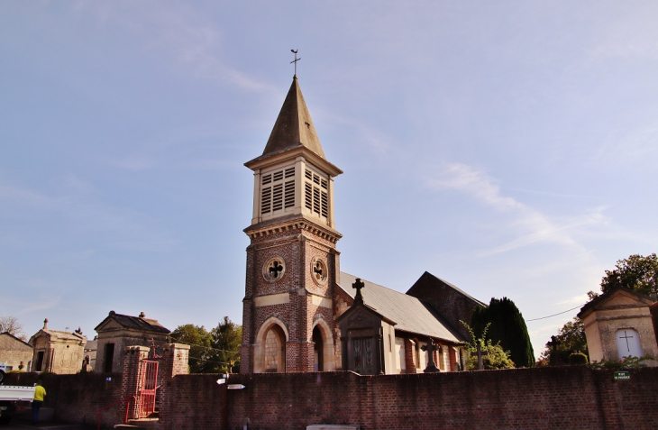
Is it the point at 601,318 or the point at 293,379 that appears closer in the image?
the point at 293,379

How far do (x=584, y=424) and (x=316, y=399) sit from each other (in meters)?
7.22

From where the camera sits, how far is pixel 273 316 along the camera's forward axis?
961 inches

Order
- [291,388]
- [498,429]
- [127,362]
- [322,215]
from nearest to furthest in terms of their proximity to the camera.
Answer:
[498,429] < [291,388] < [127,362] < [322,215]

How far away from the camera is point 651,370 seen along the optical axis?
11.7 metres

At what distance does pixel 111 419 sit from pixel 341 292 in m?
12.7

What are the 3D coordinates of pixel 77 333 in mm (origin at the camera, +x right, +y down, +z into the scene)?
(-18238, 8644, 34250)

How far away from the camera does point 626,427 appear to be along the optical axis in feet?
38.1

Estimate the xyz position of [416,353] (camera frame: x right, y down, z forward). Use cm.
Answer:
(512, 808, 2745)

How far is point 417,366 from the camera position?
27.3m

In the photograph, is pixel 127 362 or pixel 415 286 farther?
pixel 415 286

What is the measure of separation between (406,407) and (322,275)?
1315cm

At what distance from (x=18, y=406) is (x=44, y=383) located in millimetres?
1648

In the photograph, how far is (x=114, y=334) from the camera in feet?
86.7

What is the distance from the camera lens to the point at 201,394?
51.6ft

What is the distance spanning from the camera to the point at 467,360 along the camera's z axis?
30.2m

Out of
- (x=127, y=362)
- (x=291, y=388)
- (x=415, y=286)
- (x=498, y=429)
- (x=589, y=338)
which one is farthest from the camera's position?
(x=415, y=286)

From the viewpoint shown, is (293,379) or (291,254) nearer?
(293,379)

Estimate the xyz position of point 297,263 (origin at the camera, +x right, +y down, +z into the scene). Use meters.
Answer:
(-1.62, 2.53, 24.50)

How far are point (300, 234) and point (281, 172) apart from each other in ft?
14.5

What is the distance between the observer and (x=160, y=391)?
53.3ft

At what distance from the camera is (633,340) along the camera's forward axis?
19.5 metres

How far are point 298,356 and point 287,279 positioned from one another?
4056 mm
